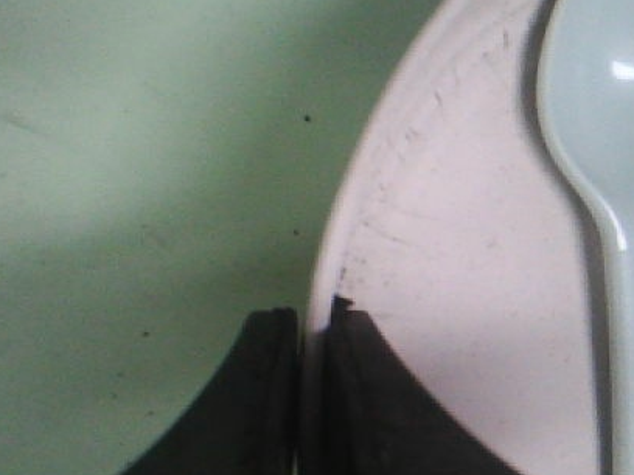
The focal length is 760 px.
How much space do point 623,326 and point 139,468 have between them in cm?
13.4

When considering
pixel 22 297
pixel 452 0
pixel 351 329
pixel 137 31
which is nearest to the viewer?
pixel 351 329

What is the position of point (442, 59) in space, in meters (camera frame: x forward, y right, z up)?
(0.152, 0.025, 0.036)

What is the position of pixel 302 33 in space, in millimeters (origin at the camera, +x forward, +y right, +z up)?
(204, -4, 56)

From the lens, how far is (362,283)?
0.145 m

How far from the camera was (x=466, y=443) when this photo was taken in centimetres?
8.3

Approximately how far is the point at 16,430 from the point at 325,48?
0.121 metres

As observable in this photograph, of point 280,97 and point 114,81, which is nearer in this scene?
point 114,81

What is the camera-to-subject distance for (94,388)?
0.545ft

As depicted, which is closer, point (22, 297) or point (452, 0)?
point (452, 0)

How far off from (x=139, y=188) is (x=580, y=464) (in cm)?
11.8

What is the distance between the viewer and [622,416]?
0.179 m

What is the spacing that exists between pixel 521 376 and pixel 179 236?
0.272 ft

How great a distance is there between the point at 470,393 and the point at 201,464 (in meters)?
0.095

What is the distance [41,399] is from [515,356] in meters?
0.100

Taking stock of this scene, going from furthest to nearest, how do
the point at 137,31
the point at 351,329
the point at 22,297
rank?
the point at 137,31 → the point at 22,297 → the point at 351,329

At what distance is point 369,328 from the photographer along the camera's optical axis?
0.117 metres

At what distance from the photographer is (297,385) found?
11.4 centimetres

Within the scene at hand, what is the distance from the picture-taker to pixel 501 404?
165 mm

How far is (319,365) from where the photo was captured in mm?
118

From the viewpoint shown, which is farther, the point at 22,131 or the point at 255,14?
the point at 255,14

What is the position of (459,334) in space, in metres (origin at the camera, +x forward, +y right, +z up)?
(0.159, 0.029, -0.020)

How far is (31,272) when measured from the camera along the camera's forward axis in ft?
0.535
